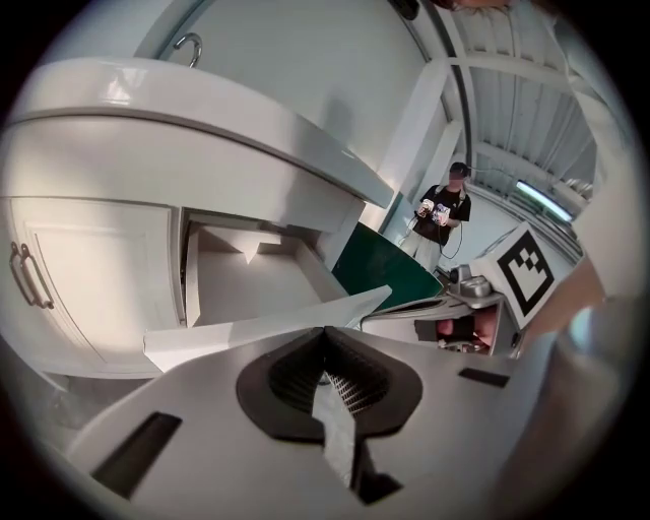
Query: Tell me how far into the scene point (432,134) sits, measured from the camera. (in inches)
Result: Approx. 50.0 in
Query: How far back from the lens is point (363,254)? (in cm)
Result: Approx. 48.3 cm
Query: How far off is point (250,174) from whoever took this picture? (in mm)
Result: Approx. 163 mm
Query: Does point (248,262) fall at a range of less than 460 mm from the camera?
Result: Yes
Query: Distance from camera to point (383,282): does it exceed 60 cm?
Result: No
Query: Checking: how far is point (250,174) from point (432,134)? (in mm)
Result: Approx. 2183 mm
